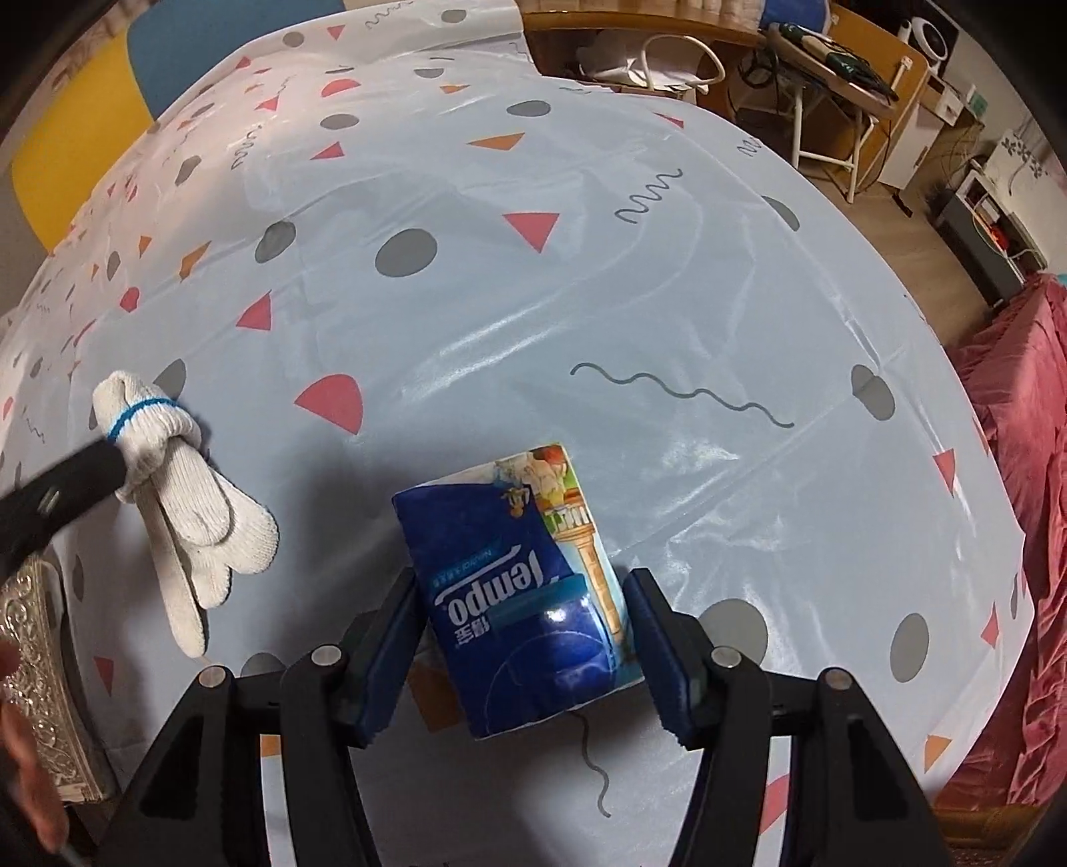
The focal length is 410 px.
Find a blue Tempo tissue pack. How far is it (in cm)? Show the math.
Pixel: (517, 579)
Opposite edges: (430, 620), (605, 557)
Size in the image = sqrt((605 - 430)**2 + (620 - 557)**2) = 186 px
Actual size ~ 4.8 cm
Depth = focal length * actual size / size in the image = 410 * 4.8 / 186 = 10.6 cm
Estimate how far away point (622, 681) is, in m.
0.092
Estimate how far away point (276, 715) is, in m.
0.062
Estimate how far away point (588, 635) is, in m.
0.093
